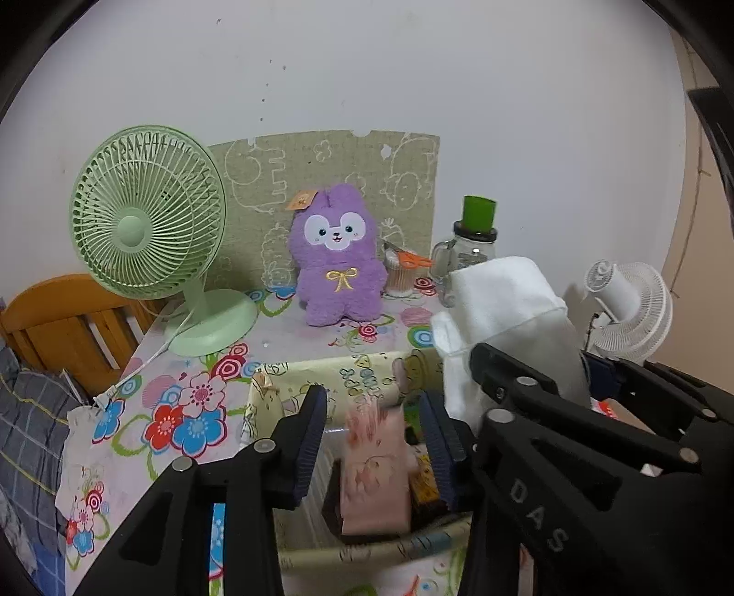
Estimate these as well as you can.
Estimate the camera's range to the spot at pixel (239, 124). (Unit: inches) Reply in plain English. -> The spot at pixel (239, 124) lies at roughly 13.6 in from the camera.
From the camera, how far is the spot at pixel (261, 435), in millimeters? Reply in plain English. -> From the viewpoint of this photo, the spot at pixel (261, 435) is 182 mm away.
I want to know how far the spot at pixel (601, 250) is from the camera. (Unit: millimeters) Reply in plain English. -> The spot at pixel (601, 250) lies at roughly 610 mm from the camera.
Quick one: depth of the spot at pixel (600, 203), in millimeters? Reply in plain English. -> Measured from the camera, the spot at pixel (600, 203) is 522 mm away.
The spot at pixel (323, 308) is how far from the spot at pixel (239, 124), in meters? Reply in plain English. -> The Euclidean distance from the spot at pixel (239, 124) to the spot at pixel (323, 308) measures 0.344 m.
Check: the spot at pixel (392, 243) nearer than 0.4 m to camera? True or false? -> False
